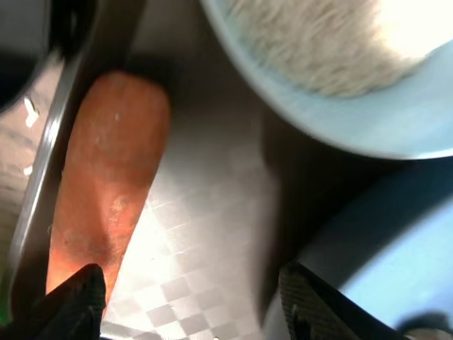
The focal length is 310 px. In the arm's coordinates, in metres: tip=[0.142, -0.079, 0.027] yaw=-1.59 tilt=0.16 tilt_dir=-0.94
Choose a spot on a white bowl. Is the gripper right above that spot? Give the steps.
White bowl: at (417, 112)
Spot straight below the gripper: (180, 219)
Error right in the image ≈ 0.068 m
Error up in the image ≈ 0.050 m
Image right, in the arm's axes = (cos(yaw), sin(yaw)) = (cos(-1.59), sin(-1.59)) = (-0.019, -1.000)
Image up, in the arm's axes = (-sin(yaw), cos(yaw)) = (1.000, -0.019)
Move = error right × image right + error up × image up = 0.068 × (-0.019, -1.000) + 0.050 × (1.000, -0.019) = (0.049, -0.069) m
Goal = tip + move = (0.142, -0.079) + (0.049, -0.069) = (0.191, -0.148) m
Distance to move = √(0.049² + (-0.069)²) = 0.085 m
Lined up (within 0.02 m)? 0.085 ≥ 0.02, so no
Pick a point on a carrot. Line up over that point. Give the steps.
Carrot: at (112, 179)
Spot straight below the gripper: (180, 219)
Error right in the image ≈ -0.023 m
Error up in the image ≈ 0.030 m
Image right, in the arm's axes = (cos(yaw), sin(yaw)) = (cos(-1.59), sin(-1.59)) = (-0.019, -1.000)
Image up, in the arm's axes = (-sin(yaw), cos(yaw)) = (1.000, -0.019)
Move = error right × image right + error up × image up = -0.023 × (-0.019, -1.000) + 0.030 × (1.000, -0.019) = (0.030, 0.022) m
Goal = tip + move = (0.142, -0.079) + (0.030, 0.022) = (0.172, -0.057) m
Distance to move = √(0.030² + 0.022²) = 0.037 m
Lined up already (within 0.02 m)? 0.037 ≥ 0.02, so no
